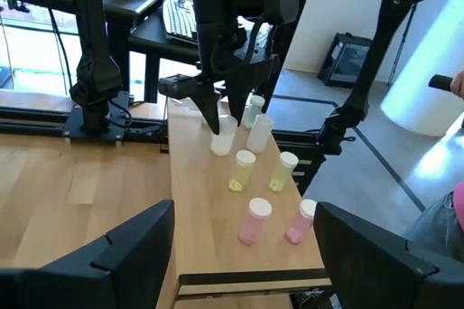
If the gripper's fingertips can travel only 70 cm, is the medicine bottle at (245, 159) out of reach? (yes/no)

no

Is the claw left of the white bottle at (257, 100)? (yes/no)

yes

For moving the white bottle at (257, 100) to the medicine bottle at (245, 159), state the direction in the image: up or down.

down

